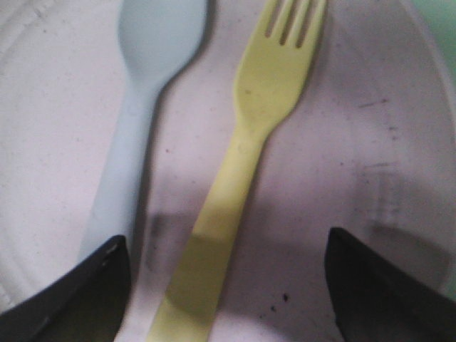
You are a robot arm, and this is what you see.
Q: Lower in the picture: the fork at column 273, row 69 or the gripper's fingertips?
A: the gripper's fingertips
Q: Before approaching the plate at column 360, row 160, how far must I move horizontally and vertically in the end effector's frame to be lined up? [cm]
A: right by 4.9 cm; up by 2.4 cm
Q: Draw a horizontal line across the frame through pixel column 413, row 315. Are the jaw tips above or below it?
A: above
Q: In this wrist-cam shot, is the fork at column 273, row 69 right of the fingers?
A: yes
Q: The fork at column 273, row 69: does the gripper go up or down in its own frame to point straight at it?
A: up
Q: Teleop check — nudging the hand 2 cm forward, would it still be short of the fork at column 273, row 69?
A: yes
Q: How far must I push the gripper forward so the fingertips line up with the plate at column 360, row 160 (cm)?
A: 3.0 cm
